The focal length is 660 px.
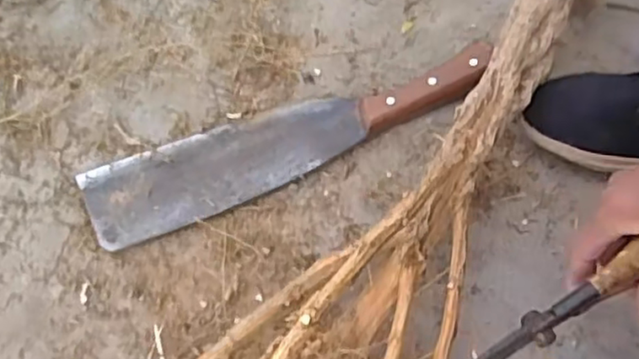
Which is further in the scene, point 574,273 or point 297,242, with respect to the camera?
point 297,242

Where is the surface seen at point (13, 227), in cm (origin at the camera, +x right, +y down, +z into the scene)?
(-26.8, 4.2, 57.7)

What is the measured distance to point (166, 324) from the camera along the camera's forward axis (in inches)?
20.94

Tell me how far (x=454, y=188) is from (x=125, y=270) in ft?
0.91

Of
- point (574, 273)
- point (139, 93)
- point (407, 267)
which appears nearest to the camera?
point (574, 273)

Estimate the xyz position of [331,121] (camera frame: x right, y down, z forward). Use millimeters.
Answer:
(11, -51, 586)

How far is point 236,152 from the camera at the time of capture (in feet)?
1.92

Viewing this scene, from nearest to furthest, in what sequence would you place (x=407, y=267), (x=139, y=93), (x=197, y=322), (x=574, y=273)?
(x=574, y=273) → (x=407, y=267) → (x=197, y=322) → (x=139, y=93)

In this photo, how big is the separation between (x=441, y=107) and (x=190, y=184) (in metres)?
0.23

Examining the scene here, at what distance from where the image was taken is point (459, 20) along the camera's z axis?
2.125 ft

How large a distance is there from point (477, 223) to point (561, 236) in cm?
7.0

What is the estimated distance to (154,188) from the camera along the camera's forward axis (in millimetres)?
572

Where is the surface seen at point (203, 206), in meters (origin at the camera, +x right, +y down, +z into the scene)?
(-0.099, 0.023, 0.563)

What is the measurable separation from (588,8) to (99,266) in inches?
20.12

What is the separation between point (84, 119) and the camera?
618 mm

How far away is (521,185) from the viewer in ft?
1.84

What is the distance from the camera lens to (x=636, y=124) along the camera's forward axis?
52.2cm

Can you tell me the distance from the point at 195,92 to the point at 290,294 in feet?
0.88

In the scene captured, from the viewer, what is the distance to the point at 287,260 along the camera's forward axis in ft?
1.79

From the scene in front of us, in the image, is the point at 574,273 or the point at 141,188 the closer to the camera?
the point at 574,273

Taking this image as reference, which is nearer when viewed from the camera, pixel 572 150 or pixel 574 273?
pixel 574 273

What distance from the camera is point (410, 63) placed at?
2.071 ft

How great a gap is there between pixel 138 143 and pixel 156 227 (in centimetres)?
9.0
